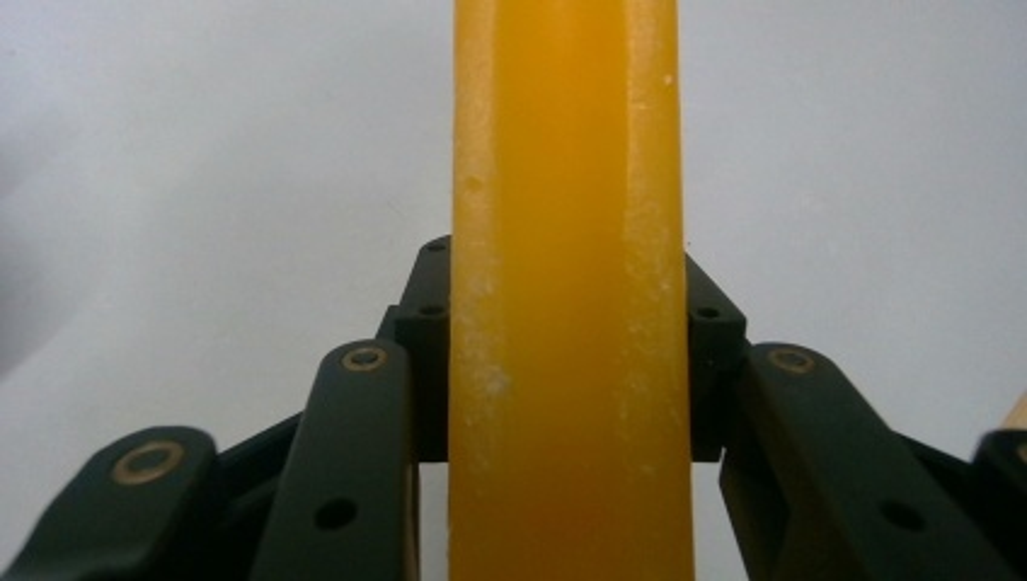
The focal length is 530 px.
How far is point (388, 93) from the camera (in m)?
0.192
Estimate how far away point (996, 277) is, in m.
0.205
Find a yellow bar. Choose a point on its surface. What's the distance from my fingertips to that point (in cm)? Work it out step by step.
Where the fingertips would meet: pixel (560, 300), depth ≈ 11.2 cm
Yellow bar: pixel (567, 366), depth ≈ 7.2 cm
Forward = object depth - fingertip depth = 7.2 - 11.2 = -4.0 cm
Right of the fingertips ≈ -0.2 cm
Down from the fingertips ≈ 0.8 cm
Distance = sqrt(forward^2 + right^2 + down^2) = sqrt((-4.0)^2 + (-0.2)^2 + 0.8^2) = 4.1 cm
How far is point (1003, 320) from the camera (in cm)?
20.2
